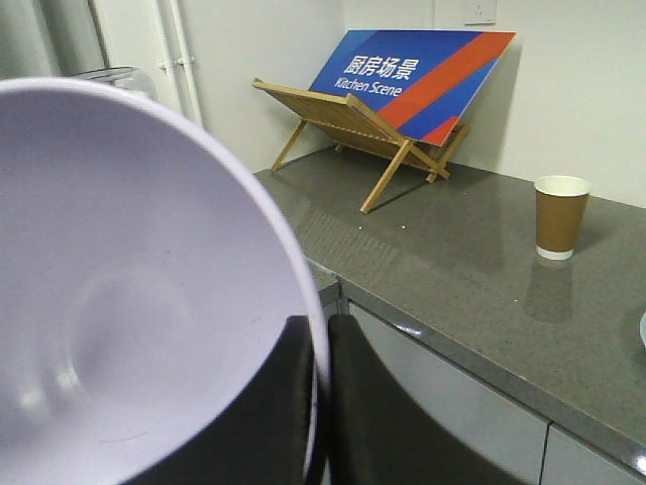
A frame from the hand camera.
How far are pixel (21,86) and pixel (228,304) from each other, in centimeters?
8.3
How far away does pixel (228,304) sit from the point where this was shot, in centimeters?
16.1
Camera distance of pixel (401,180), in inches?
51.1
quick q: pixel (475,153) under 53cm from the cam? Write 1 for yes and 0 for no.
0
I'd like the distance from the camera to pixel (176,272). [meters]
0.165
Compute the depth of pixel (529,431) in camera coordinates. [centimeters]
68.0
